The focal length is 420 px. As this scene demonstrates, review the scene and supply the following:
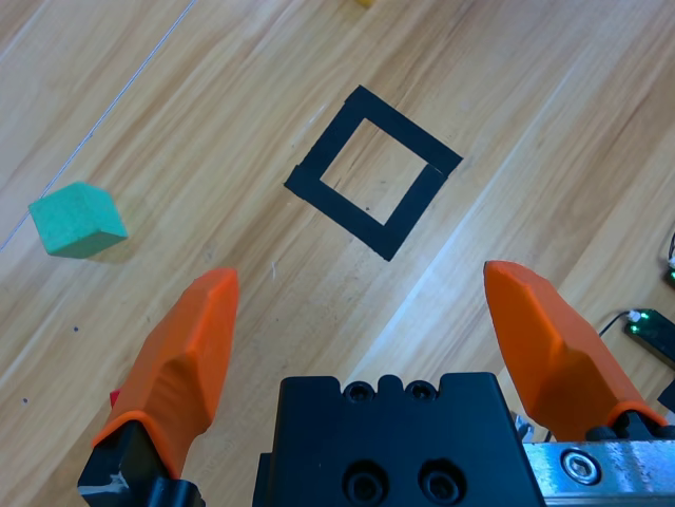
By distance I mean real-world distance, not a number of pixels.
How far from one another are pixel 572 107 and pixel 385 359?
251 millimetres

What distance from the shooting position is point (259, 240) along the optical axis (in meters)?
0.327

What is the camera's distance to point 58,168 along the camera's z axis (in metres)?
0.334

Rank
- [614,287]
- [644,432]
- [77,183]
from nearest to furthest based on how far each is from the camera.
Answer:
[644,432] → [77,183] → [614,287]

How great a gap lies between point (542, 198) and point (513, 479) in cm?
30.8

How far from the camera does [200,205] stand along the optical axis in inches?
13.00

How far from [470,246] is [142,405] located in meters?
0.285

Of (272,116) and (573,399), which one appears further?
(272,116)

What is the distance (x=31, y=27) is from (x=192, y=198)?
0.200m

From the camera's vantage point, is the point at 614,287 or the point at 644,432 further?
the point at 614,287

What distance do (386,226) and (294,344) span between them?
0.116 meters

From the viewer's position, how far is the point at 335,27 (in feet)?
1.109

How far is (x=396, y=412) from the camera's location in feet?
0.239

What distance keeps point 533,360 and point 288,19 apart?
333 mm

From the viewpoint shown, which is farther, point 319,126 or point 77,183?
point 319,126

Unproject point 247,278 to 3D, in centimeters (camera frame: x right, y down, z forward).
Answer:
(-7.0, 1.7, 32.6)

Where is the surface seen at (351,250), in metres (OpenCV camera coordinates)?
(0.012, -0.005, 0.326)

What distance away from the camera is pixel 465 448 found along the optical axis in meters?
0.066

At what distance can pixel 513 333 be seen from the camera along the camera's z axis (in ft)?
0.392

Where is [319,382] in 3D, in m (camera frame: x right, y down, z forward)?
(-0.003, 0.024, 0.080)

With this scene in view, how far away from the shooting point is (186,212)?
330 mm

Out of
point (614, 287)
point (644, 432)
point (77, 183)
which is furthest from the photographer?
point (614, 287)

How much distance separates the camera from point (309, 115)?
33.3 centimetres
